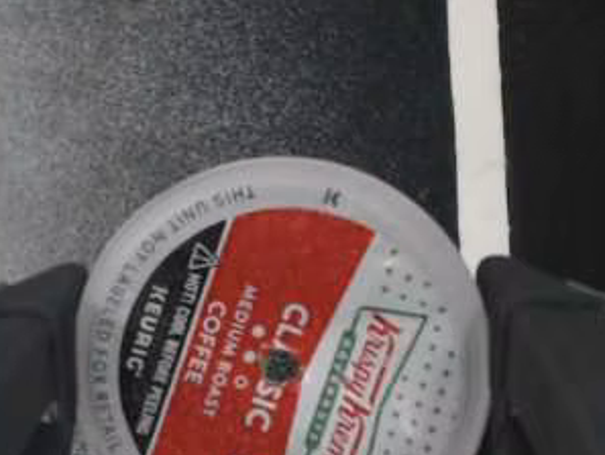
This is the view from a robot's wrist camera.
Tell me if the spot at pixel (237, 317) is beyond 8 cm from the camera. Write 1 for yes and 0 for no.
1
